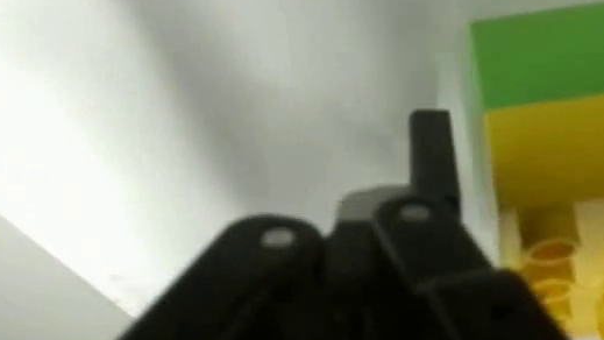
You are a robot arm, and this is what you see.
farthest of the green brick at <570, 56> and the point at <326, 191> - The point at <326, 191>.
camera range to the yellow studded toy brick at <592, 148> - 5.5 inches.
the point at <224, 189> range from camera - 7.6 inches.
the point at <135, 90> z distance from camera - 6.5 inches.
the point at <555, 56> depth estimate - 5.8 inches.
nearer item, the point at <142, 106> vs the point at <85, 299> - The point at <142, 106>.
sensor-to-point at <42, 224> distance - 8.0 inches.
